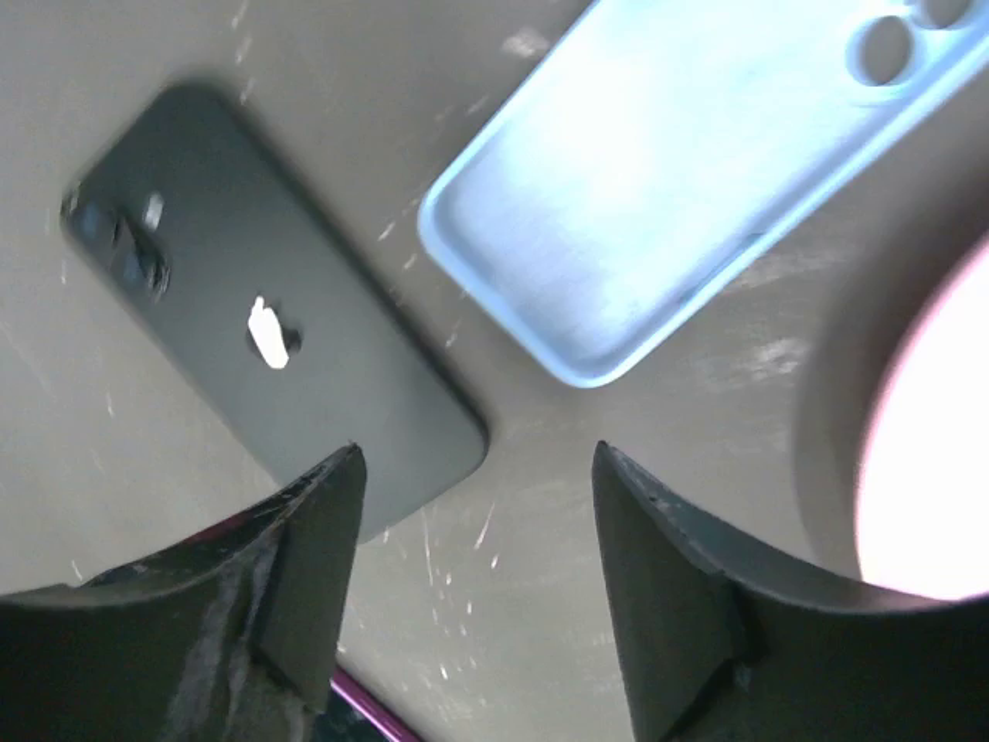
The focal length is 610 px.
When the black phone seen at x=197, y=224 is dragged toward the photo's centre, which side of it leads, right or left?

Right

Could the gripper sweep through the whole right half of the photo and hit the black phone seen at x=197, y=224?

No

